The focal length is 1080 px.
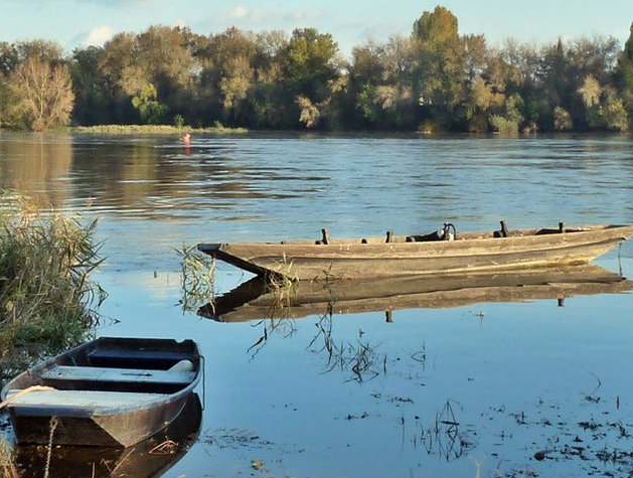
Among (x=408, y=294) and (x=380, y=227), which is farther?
(x=380, y=227)

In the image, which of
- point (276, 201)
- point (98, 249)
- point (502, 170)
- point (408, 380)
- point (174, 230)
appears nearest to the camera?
point (408, 380)

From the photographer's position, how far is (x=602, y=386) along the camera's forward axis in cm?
1180

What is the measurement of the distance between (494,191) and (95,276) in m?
19.7

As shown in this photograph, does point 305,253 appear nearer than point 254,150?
Yes

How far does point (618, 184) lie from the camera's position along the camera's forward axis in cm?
3737

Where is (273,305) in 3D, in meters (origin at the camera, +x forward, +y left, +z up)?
(16.49, 0.66, -1.02)

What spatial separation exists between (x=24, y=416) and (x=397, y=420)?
11.7 feet

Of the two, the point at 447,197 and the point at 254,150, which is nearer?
the point at 447,197

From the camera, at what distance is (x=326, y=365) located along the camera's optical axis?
12667 mm

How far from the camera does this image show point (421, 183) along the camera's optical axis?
3873cm

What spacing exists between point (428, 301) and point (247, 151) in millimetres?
45275

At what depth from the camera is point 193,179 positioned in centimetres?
4018

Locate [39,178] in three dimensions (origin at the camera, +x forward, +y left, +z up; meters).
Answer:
(38.29, 9.94, 2.17)

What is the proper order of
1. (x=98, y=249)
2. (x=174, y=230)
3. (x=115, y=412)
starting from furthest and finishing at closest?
1. (x=174, y=230)
2. (x=98, y=249)
3. (x=115, y=412)

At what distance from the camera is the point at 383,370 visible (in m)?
12.4

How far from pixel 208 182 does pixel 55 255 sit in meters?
24.7

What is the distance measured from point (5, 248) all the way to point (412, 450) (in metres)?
6.96

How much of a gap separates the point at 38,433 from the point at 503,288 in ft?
36.5

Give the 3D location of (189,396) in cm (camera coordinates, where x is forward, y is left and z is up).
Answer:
(1076, 127, -158)

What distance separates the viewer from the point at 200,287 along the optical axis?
17208 millimetres

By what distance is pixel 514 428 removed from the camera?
10.1 meters

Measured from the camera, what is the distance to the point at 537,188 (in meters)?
36.2
